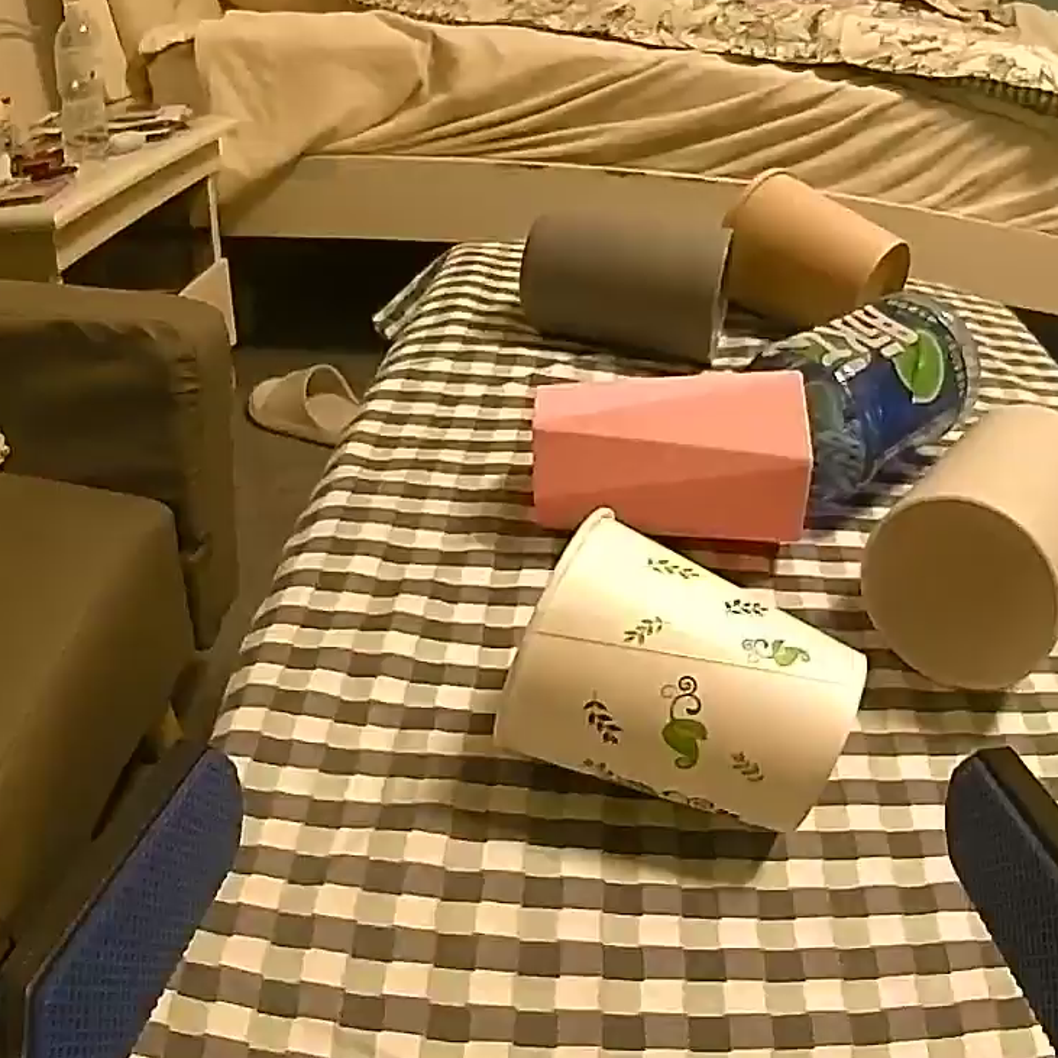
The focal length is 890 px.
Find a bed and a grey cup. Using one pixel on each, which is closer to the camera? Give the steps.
Bed: at (698, 91), depth ≈ 120.1 cm
Grey cup: at (624, 282), depth ≈ 42.2 cm
Comparison: 42.2 < 120.1
Closer to the camera: grey cup
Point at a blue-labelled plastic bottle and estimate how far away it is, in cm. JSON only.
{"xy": [893, 379], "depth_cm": 33.2}
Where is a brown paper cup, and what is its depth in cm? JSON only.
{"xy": [814, 251], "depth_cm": 44.8}
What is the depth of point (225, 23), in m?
1.211
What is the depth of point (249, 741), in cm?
23.8
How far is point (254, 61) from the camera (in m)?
1.200
